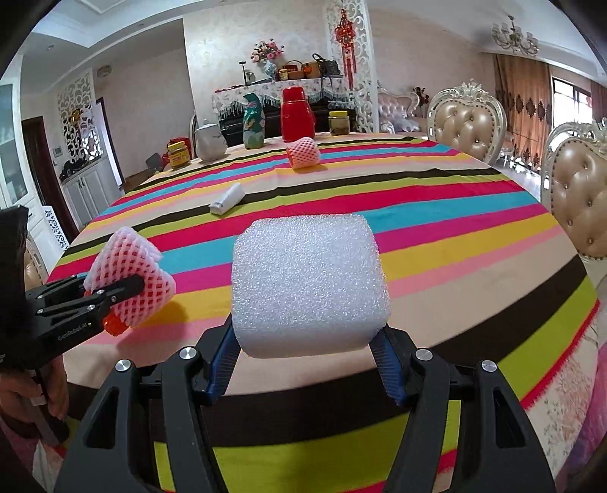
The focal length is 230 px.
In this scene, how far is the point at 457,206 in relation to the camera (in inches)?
13.46

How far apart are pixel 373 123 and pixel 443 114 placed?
4.466 feet

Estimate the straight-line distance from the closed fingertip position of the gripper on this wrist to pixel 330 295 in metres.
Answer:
0.042

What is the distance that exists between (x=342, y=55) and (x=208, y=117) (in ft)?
5.866

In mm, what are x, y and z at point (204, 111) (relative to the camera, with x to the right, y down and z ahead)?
(-1213, -1661, 2247)

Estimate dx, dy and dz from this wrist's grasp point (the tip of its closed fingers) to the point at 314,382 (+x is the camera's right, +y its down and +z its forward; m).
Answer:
(0.005, 0.061, 0.024)

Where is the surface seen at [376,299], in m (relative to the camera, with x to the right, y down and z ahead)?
(0.029, 0.020, 0.091)

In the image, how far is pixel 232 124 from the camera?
2.185m

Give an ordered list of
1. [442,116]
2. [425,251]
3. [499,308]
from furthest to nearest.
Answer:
[442,116], [425,251], [499,308]

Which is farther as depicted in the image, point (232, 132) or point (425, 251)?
point (232, 132)

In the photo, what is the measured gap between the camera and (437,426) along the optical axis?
0.133 ft

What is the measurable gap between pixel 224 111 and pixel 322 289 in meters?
2.674

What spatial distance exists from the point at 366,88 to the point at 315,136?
5.965ft

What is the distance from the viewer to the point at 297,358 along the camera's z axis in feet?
0.563

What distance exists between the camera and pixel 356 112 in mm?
2404

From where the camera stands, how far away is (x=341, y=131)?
2.956ft

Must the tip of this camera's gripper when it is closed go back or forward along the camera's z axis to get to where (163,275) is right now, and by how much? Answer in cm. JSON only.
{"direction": "forward", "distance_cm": 6.3}

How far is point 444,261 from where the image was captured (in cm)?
24.0

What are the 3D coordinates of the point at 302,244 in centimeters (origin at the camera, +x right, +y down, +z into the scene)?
(-0.1, -0.3, 10.8)

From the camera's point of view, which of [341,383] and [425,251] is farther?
[425,251]

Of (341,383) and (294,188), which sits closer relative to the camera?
(341,383)

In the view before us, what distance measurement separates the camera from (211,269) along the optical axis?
0.910ft

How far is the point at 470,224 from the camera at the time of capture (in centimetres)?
29.6

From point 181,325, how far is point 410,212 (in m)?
0.347

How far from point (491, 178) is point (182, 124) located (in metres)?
3.886

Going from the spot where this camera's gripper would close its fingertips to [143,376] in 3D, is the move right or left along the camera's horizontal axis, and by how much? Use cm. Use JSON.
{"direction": "left", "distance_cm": 6.2}

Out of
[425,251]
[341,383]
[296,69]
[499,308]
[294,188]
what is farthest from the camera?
[296,69]
